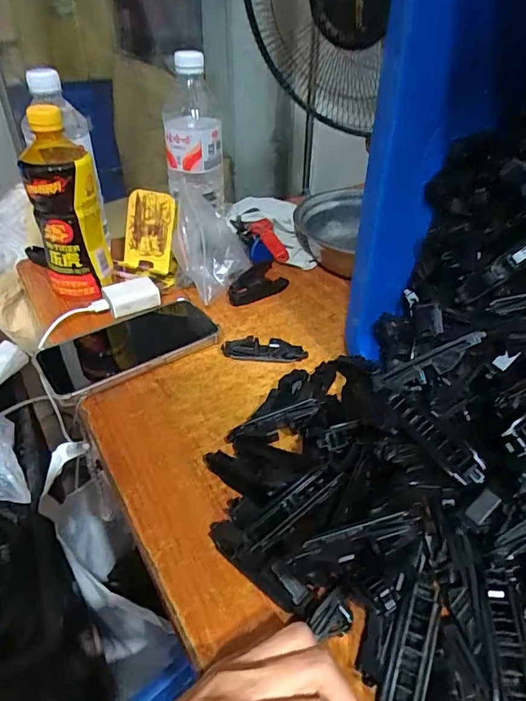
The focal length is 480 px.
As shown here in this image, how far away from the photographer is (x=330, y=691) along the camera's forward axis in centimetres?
21.2

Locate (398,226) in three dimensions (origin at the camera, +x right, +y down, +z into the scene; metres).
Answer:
(0.109, -0.100, 0.390)

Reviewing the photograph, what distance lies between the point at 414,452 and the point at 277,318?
25.7 cm

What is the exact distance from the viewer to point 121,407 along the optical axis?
0.410 meters

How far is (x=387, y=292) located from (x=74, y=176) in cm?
30.9

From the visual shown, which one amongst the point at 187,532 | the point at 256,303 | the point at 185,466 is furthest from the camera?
the point at 256,303

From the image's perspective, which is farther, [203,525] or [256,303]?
[256,303]

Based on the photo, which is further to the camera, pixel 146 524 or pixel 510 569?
pixel 146 524

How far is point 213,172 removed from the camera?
1.932 feet

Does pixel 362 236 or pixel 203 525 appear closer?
pixel 203 525

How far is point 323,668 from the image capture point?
0.215m

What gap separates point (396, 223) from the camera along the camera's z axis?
0.387 meters

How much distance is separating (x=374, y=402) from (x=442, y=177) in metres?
0.187

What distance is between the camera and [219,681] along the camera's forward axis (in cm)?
21.3

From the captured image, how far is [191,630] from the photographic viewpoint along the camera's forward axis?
27.4 cm

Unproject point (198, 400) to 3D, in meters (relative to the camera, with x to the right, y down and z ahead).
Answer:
(-0.056, 0.044, 0.421)

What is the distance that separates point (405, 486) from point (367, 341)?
0.581 ft

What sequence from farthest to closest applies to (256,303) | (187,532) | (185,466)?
(256,303) > (185,466) > (187,532)

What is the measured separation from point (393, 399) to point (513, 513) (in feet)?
0.312

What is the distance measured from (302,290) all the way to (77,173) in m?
0.266

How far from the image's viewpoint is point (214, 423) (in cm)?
40.2

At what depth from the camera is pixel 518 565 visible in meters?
0.272

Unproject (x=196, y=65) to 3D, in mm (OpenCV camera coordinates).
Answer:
(-73, -315, 532)
